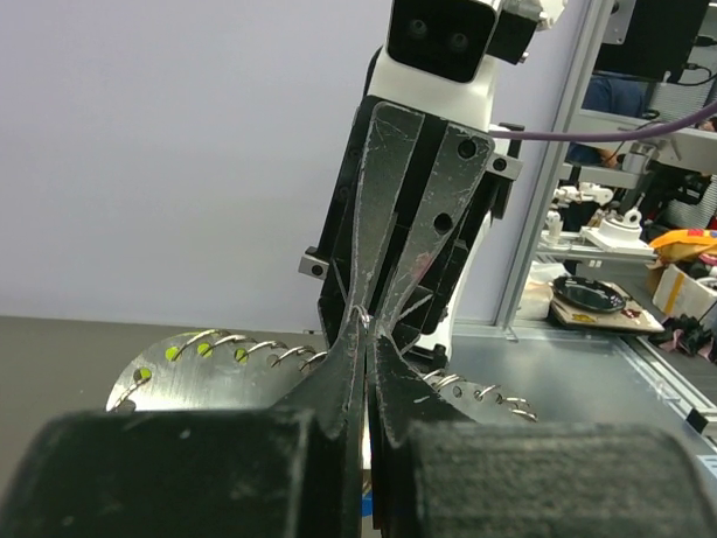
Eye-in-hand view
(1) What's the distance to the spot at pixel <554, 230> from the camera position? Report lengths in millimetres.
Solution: 1257 millimetres.
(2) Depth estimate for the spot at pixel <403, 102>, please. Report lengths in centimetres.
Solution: 20.7 centimetres.
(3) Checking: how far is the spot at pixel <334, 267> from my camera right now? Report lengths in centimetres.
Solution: 21.6 centimetres.
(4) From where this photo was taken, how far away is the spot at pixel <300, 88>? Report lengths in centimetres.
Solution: 68.1 centimetres.
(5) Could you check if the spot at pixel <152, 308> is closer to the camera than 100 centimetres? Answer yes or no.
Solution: Yes.
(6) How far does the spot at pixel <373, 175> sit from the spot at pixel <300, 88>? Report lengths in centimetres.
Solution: 55.2 centimetres.
